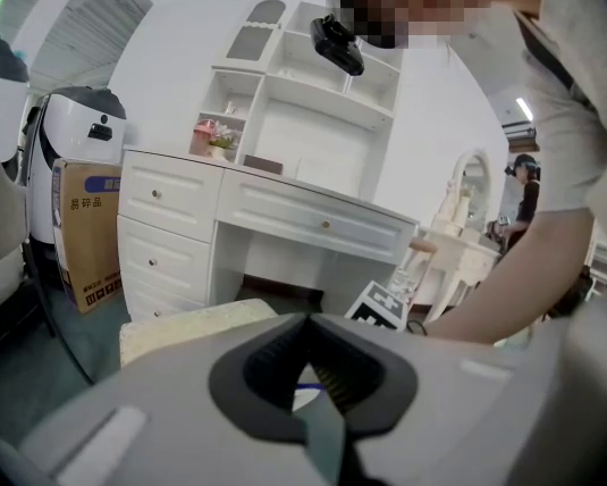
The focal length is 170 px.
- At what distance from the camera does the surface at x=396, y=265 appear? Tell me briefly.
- 55.4 cm.
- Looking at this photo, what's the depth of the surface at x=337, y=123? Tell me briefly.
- That's 92.3 cm.
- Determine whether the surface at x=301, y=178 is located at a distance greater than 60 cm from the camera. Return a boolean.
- true
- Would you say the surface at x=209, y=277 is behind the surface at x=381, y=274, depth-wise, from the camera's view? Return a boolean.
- false
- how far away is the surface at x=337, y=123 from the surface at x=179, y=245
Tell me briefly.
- They're about 108.2 cm apart.
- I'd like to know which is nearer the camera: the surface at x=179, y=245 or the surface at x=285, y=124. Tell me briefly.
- Should be the surface at x=179, y=245.
